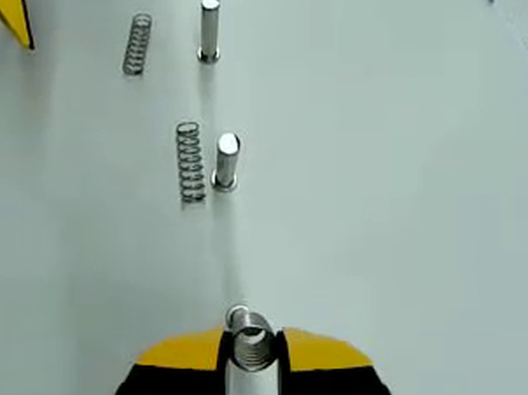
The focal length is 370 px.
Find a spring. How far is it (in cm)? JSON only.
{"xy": [187, 135], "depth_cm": 25.0}
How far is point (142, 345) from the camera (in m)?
0.195
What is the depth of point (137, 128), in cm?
24.8
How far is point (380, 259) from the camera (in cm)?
23.4
